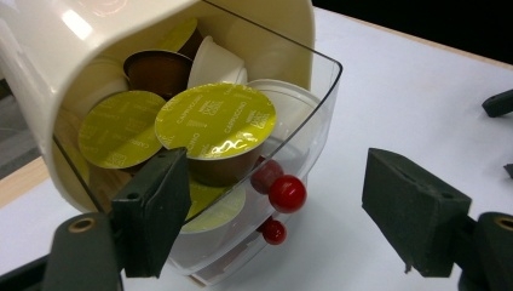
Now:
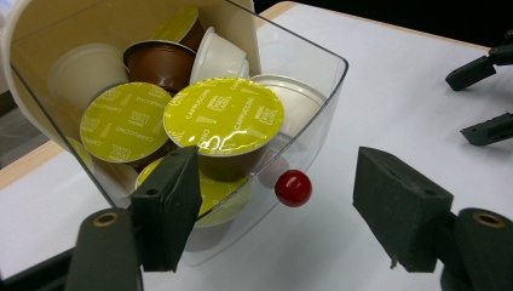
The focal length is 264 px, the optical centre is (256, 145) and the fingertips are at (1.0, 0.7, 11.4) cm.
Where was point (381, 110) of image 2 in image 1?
[412, 135]
